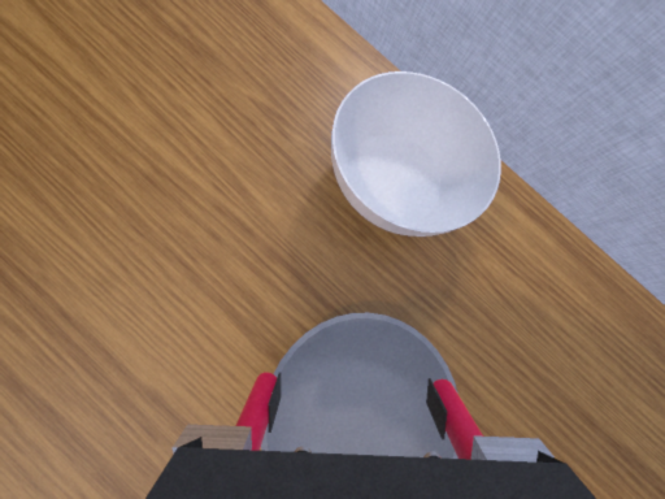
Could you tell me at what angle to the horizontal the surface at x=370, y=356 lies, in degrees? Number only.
10
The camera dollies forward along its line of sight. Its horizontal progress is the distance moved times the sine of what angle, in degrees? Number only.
18
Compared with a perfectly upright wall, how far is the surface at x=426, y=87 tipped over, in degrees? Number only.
7
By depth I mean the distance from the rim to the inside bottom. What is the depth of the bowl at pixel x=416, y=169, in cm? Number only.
3.8
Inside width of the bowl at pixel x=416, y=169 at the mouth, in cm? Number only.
10.0
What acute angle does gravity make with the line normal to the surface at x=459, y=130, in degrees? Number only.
70
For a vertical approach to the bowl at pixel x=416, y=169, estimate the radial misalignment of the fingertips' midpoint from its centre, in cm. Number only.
13.3
